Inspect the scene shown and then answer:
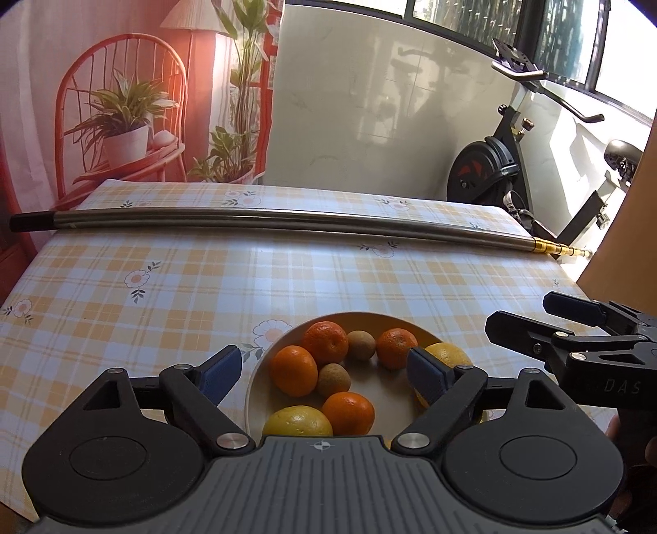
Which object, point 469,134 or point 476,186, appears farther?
point 469,134

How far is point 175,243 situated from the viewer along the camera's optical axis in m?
0.367

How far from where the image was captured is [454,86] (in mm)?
1252

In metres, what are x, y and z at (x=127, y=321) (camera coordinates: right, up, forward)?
(-0.197, -0.044, 0.262)

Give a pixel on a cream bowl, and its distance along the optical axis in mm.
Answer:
(361,315), 284 mm

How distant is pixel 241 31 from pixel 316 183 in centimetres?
88.2

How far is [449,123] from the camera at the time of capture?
1387 millimetres

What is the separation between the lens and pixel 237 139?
101.1 cm

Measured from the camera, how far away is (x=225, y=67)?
0.773 metres

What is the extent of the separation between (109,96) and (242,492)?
76.9 cm

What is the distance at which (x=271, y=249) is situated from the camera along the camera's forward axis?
15.23 inches

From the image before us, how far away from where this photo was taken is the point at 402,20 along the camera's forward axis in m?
1.067

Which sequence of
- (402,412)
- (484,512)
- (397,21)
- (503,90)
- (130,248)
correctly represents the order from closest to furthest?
1. (484,512)
2. (402,412)
3. (130,248)
4. (397,21)
5. (503,90)

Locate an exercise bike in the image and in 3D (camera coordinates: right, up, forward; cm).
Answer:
[493, 164], at (73.2, 48.7, 111.1)

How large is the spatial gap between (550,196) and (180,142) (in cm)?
148.9

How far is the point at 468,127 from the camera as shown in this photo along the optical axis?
140.0 cm

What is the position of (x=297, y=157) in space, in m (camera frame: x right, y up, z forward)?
(-0.122, 0.586, 1.412)

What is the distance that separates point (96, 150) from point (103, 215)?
31.4 cm

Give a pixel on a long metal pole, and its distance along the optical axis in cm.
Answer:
(288, 218), 41.1 cm

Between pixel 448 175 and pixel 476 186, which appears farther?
pixel 448 175
